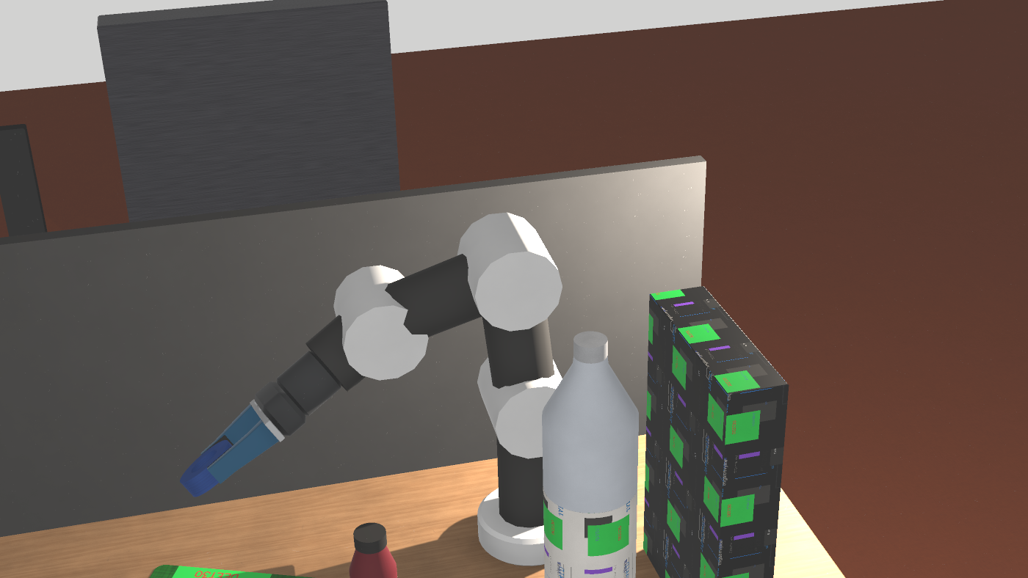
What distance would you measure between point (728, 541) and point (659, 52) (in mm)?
4551

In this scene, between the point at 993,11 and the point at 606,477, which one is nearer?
the point at 606,477

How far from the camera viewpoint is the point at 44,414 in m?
1.606

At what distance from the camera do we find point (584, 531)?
4.128 ft

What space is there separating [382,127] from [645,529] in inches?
94.49

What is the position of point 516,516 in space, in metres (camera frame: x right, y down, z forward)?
(0.003, 0.235, 1.425)

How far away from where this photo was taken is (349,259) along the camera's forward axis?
161.1 centimetres

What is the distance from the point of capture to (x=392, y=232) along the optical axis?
1.609 m

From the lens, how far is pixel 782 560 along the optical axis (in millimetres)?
1426

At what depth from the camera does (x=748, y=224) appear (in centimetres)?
410.9

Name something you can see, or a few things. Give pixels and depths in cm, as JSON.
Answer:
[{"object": "box", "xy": [710, 443], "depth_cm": 120.3}]

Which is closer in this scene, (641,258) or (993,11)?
(641,258)

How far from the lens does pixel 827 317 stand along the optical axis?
11.788 feet

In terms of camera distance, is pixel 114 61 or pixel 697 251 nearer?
pixel 697 251

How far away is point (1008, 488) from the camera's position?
9.557ft

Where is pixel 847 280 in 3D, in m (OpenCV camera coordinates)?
(0.913, -0.023, 3.774)

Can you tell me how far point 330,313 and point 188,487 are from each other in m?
0.360

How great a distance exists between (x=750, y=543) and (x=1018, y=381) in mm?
2292
